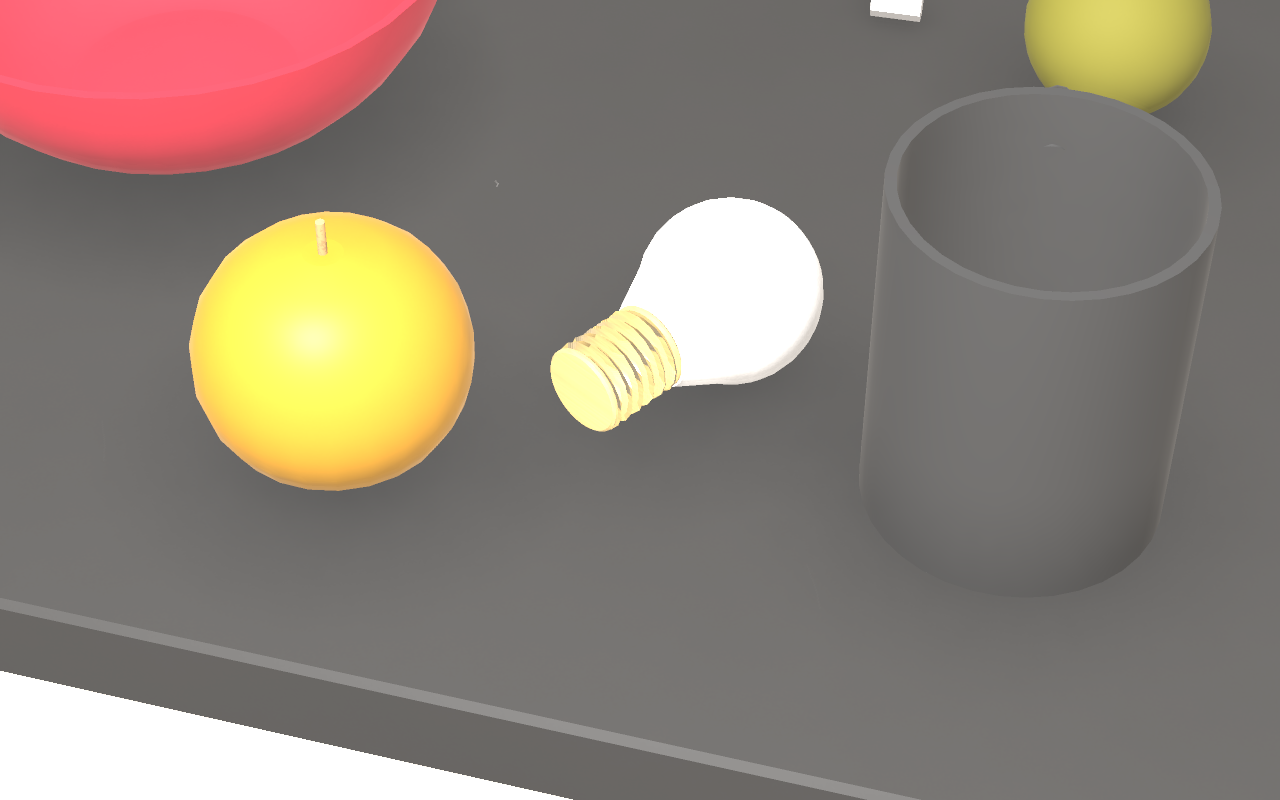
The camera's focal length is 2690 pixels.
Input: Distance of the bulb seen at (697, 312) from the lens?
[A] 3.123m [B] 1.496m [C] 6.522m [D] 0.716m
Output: D
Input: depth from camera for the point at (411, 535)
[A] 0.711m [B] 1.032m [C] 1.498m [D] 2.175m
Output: A
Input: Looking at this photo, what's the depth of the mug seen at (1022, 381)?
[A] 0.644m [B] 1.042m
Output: A
